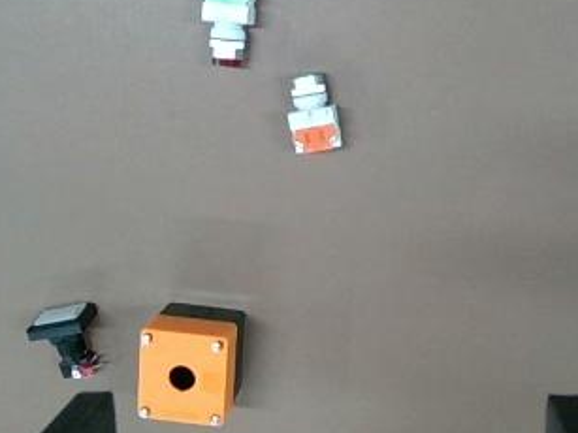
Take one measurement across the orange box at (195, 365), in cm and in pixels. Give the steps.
True span ≈ 8.0 cm
Edge pixels: (139, 360), (239, 369)
Apparent span = √((239 − 139)² + (369 − 360)²) = 100 px
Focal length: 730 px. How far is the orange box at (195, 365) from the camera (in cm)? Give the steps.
Distance = focal length × true span / apparent span = 730 × 8.0 / 100 = 58.4 cm
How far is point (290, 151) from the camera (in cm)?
61.4
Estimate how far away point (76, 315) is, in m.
0.624
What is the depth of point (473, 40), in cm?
59.2
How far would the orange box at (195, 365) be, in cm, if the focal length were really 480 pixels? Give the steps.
Distance = focal length × true span / apparent span = 480 × 8.0 / 100 = 38.4 cm
